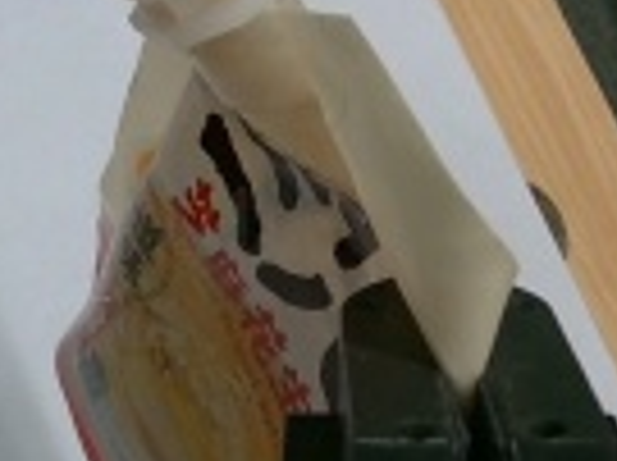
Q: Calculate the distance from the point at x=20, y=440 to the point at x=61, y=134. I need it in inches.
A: About 4.0 inches apart.
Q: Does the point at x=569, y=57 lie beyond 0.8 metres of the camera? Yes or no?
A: No
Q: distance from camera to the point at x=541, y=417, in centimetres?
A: Somewhere near 7.8 centimetres.
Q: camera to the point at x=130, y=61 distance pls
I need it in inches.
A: It's 13.8 inches away.
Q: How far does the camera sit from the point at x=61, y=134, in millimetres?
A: Roughly 330 millimetres.
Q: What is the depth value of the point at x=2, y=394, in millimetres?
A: About 292 millimetres from the camera.
